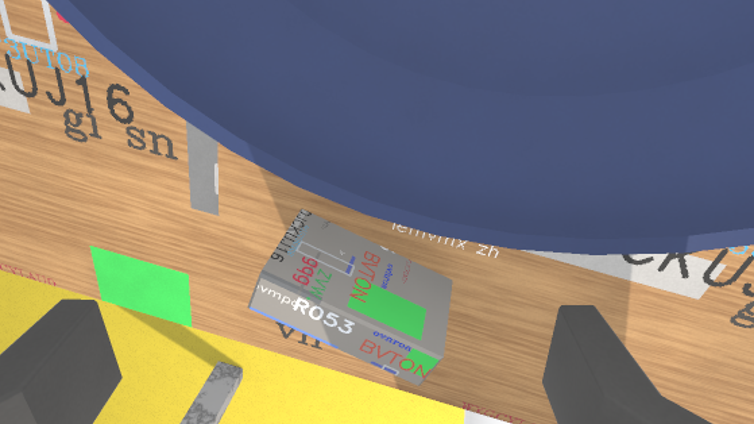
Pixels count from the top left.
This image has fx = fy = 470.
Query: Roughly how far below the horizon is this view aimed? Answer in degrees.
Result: 55°
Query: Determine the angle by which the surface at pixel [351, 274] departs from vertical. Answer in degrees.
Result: 0°
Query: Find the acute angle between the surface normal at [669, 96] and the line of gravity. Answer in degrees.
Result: 31°
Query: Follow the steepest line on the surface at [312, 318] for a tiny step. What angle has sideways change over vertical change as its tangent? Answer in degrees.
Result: 90°
